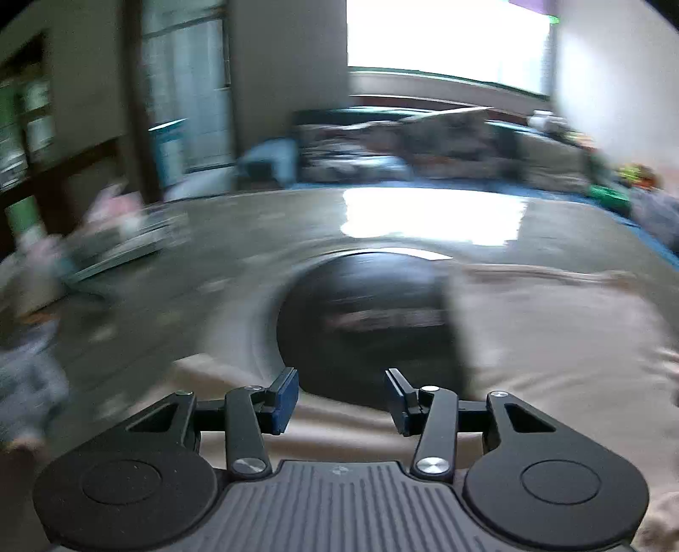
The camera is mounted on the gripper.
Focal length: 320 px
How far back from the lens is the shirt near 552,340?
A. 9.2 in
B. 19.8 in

A.

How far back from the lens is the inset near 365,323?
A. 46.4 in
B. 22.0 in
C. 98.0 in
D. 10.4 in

D.

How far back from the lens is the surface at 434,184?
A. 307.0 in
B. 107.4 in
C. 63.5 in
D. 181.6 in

C.

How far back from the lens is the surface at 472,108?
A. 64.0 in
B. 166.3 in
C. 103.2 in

A.

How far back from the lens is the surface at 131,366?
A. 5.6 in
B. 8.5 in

B.

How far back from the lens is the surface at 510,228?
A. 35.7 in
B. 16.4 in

B.

